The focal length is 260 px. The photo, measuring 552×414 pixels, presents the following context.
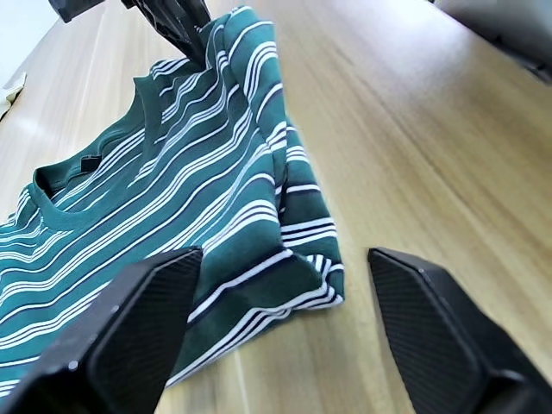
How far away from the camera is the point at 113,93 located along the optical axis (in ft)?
0.926

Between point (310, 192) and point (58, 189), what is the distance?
254 millimetres

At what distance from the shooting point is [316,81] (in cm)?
14.4

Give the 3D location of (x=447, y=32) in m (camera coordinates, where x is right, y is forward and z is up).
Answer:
(0.075, 0.116, 0.086)

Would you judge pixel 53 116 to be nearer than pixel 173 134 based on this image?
No

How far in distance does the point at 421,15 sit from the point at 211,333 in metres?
0.176

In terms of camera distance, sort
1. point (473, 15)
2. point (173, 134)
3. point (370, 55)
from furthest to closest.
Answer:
point (173, 134)
point (370, 55)
point (473, 15)

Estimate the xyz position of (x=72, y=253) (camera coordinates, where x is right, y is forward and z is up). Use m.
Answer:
(-0.151, 0.190, -0.021)

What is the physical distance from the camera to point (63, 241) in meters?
0.202

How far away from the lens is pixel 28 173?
1.045 feet

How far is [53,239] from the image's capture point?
0.210 metres

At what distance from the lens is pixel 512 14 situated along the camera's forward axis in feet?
0.308

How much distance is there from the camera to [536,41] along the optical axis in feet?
0.304

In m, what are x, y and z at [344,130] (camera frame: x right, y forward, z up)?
(0.030, 0.123, 0.044)

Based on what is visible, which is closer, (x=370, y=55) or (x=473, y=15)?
(x=473, y=15)

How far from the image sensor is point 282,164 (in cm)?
11.2

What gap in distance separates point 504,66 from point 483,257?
7.6 cm

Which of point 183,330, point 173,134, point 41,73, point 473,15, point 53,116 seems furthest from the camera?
point 41,73

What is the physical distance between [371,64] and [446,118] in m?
0.051

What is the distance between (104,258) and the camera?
0.170 m

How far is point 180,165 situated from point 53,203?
0.492ft

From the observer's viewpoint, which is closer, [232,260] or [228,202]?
[232,260]

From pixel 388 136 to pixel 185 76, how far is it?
0.164 m
